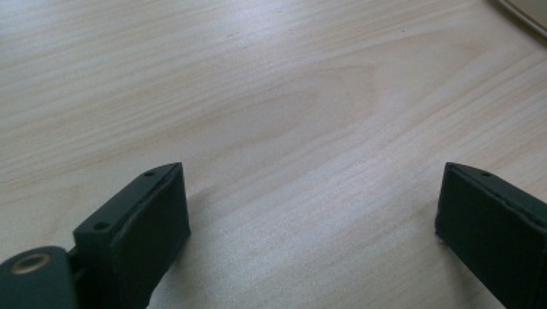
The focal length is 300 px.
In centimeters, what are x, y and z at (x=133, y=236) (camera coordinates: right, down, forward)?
(-3.2, 1.9, 6.9)

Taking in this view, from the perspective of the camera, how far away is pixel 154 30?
0.602ft

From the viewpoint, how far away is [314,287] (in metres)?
0.118

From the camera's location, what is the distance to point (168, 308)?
106 mm

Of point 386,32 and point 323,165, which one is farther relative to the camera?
point 386,32

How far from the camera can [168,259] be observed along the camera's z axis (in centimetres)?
8.5

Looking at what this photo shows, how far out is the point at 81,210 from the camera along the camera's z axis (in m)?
0.133

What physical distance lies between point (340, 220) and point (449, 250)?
0.154 ft

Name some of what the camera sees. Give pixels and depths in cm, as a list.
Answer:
- container (544,13): 17.6 cm

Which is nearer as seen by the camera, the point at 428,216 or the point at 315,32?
the point at 428,216

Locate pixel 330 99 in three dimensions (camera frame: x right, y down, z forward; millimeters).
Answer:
(30, -29, 159)

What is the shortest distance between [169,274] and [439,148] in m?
0.133

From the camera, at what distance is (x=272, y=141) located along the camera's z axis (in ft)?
0.486

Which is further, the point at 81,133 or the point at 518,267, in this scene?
the point at 81,133

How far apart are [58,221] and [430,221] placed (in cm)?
16.1

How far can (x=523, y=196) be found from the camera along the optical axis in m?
0.074

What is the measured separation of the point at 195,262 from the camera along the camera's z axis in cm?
12.3

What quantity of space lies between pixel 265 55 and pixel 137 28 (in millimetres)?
80
